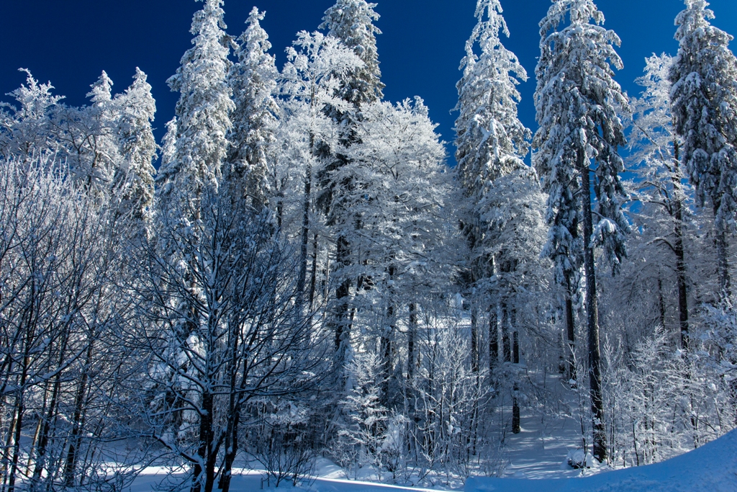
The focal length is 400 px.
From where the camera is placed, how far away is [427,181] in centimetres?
1736

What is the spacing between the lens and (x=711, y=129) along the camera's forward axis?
16438 mm

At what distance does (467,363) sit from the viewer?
19547 mm

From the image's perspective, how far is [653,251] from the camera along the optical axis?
20484 millimetres

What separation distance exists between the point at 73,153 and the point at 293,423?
1568 centimetres

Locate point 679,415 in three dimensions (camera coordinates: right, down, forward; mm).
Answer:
(12609, 6851, 16156)

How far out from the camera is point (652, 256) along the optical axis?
20.8 metres

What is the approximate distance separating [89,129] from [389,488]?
19.0m

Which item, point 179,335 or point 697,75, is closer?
point 179,335

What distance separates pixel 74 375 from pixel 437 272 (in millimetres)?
12990

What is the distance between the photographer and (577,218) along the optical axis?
17531 millimetres

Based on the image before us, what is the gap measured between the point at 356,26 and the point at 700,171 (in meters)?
17.0

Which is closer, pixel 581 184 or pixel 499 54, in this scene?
pixel 581 184

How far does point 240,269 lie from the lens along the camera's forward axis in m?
9.48

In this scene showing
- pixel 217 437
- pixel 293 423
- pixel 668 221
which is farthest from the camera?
pixel 668 221

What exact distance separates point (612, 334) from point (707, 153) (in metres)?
12.4

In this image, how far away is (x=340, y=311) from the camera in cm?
1750

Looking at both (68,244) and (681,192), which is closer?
(68,244)

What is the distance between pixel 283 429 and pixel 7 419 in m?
8.59

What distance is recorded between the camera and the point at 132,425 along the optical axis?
10.9m

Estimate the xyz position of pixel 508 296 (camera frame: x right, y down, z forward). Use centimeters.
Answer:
(654, 235, 1862)

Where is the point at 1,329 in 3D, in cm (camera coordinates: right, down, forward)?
(-897, 204, 974)

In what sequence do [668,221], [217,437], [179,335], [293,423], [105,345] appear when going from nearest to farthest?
[217,437], [179,335], [105,345], [293,423], [668,221]
